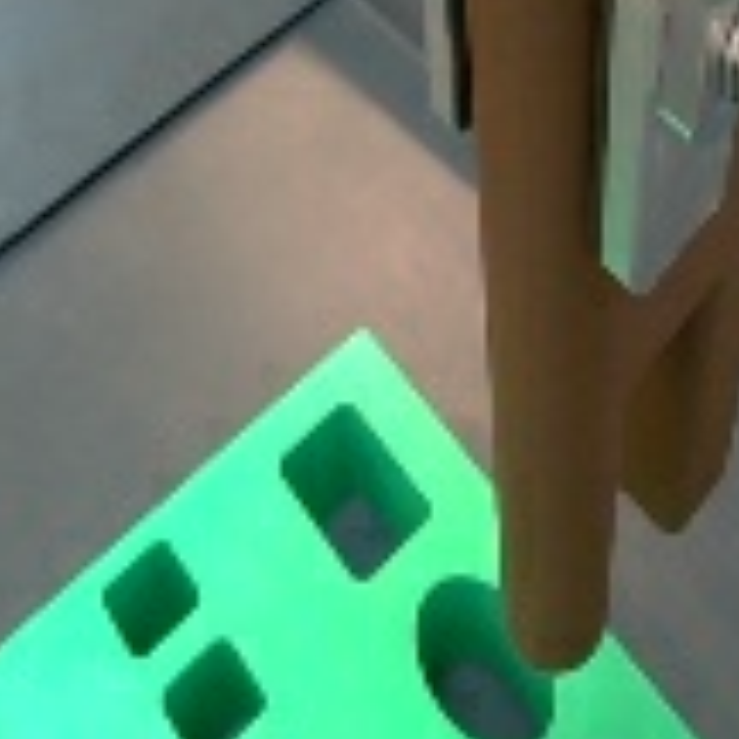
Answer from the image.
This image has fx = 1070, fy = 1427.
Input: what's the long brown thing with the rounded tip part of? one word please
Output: gripper
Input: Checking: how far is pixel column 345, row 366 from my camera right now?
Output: 42.3 cm
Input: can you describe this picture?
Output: a brown gripper is held over the corner of a bright green board with rounded and squarish holes, on a greyish surface.
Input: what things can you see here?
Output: a green board with holes in it, brown gripper fingers with some metal parts, and a grey surface.
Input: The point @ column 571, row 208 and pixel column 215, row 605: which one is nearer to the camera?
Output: the point @ column 571, row 208
